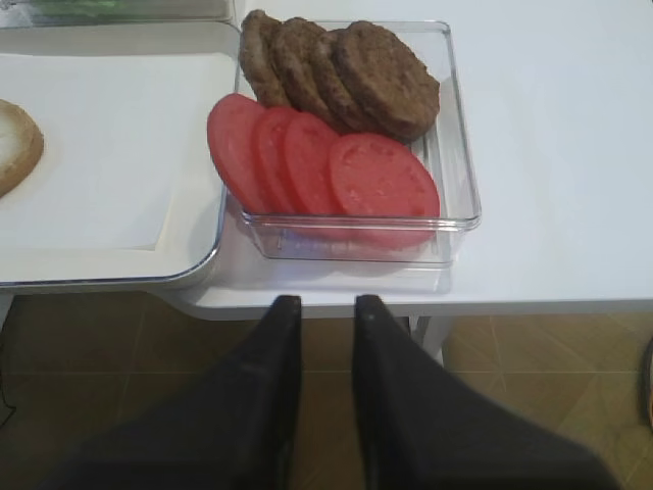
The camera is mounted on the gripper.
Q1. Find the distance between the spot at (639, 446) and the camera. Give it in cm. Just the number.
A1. 94.7

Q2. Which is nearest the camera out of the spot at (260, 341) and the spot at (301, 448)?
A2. spot at (260, 341)

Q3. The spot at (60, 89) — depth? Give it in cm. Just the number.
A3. 40.8

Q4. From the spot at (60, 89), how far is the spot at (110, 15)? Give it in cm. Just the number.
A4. 7.7

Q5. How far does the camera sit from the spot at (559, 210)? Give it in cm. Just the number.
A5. 33.4

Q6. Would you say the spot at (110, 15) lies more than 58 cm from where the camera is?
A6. Nope.

